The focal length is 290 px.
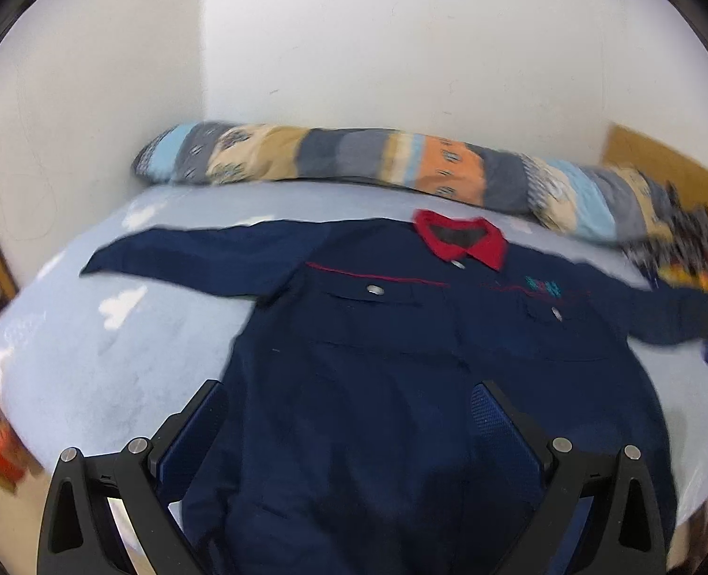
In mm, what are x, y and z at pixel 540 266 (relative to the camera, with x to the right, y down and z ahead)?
(333, -41, 440)

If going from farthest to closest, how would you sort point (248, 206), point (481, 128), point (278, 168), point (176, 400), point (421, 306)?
point (481, 128)
point (278, 168)
point (248, 206)
point (421, 306)
point (176, 400)

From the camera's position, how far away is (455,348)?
10.95 inches

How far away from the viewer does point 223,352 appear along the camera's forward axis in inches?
10.79

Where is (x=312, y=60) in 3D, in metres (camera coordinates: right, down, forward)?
(-0.169, -0.956, 0.926)

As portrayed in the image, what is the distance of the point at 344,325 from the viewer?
1.004 feet

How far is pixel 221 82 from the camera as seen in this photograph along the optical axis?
3.310 ft

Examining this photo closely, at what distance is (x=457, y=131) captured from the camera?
1.03 m

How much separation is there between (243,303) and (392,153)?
1.689 ft

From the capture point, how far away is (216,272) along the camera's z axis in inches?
15.20

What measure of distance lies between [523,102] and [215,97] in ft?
4.57

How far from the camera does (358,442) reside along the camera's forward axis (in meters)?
0.20

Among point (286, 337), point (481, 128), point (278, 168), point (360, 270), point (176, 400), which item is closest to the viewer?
point (176, 400)

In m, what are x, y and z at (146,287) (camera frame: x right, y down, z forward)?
(-0.314, -0.003, 0.356)

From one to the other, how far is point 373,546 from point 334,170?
0.72 metres

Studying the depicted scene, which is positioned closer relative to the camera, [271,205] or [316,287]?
[316,287]

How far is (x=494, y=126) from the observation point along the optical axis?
0.97 m

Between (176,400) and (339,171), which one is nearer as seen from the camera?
(176,400)

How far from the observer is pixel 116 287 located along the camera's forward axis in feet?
1.16

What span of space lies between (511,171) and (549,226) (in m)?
0.17

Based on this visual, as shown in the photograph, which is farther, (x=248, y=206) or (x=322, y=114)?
(x=322, y=114)

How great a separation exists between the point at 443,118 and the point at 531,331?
1.04 meters

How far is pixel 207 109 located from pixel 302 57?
1.714 ft
